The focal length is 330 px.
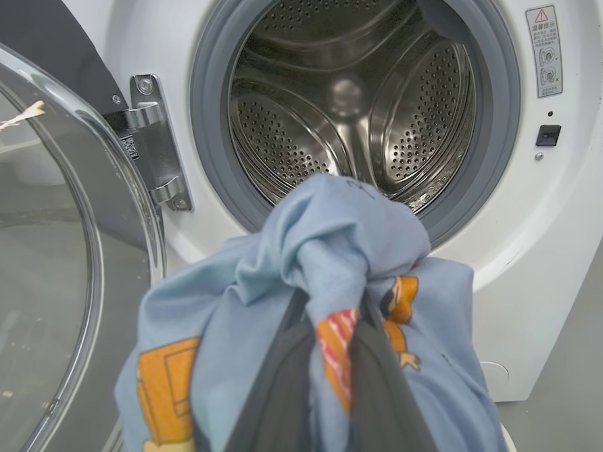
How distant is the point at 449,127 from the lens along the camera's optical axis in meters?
0.347

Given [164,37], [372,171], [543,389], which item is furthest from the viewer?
[543,389]

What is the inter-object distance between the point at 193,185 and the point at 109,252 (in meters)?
0.119

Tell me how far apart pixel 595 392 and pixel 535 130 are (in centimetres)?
53.2

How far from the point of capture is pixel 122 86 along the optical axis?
1.029 feet

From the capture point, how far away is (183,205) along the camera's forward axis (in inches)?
14.77

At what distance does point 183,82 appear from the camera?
31.5 cm

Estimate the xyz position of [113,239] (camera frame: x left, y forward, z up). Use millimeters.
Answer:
(144, 273, -10)

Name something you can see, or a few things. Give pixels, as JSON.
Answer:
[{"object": "clothes", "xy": [326, 238]}, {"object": "steel drum", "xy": [348, 96]}]

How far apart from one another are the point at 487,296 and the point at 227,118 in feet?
1.223

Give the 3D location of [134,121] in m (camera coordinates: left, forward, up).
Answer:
(0.146, 0.305, 0.091)

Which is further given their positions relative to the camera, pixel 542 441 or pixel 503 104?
pixel 542 441

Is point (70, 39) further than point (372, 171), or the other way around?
point (372, 171)

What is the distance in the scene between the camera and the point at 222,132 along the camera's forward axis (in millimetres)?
341

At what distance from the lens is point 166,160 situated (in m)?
0.344

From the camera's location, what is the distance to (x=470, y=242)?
1.259 feet

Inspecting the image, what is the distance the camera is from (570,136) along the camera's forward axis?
30.9 centimetres
